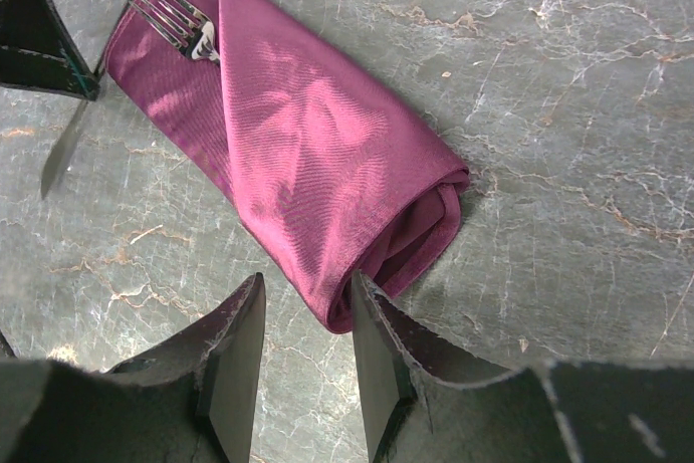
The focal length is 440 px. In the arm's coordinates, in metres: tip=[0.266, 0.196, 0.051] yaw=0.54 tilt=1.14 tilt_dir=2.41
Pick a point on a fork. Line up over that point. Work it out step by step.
Fork: pixel (171, 14)
Where the gripper would land: (335, 285)
Gap right in the image ≈ -0.118 m
Gap up in the image ≈ 0.167 m
Image right, in the arm's axes = (cos(yaw), sin(yaw)) = (cos(0.54), sin(0.54)) = (0.858, 0.514)
Image up, in the arm's axes = (-sin(yaw), cos(yaw)) = (-0.514, 0.858)
Move = gap right * image right + gap up * image up = -0.118 * (0.858, 0.514) + 0.167 * (-0.514, 0.858) = (-0.187, 0.083) m
New position = tip + move = (0.266, 0.196) + (-0.187, 0.083) = (0.079, 0.279) m
Length of the move = sqrt((-0.187)^2 + 0.083^2) = 0.205 m
Lined up already (within 0.02 m)? 0.205 >= 0.02, so no
